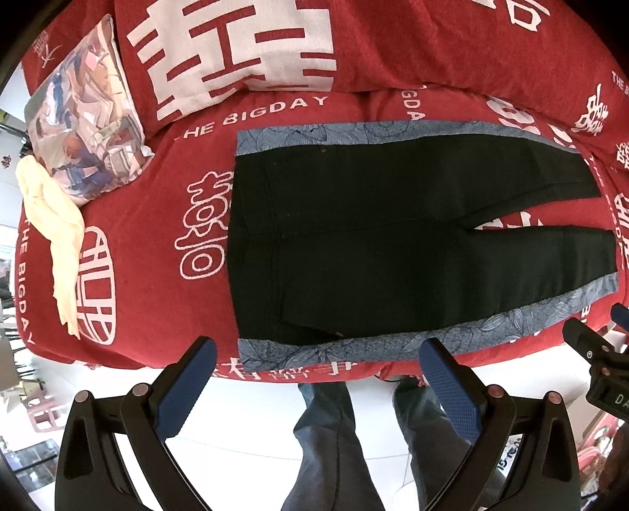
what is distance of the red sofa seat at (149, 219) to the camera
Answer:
0.349m.
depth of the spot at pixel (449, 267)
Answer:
0.276m.
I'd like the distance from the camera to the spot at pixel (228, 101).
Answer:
0.379m.
